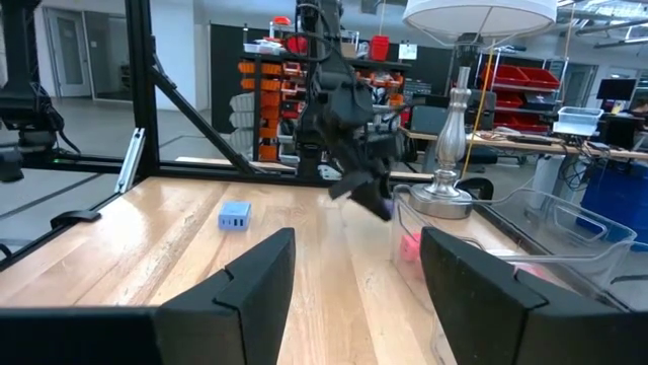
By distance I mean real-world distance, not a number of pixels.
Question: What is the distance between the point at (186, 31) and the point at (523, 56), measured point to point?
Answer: about 4.34 m

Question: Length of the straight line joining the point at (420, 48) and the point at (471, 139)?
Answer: about 2.60 m

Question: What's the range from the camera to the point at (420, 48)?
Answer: about 4.29 m

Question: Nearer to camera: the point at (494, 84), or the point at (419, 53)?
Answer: the point at (494, 84)

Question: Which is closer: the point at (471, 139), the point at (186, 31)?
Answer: the point at (471, 139)

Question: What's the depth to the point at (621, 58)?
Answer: about 4.26 m

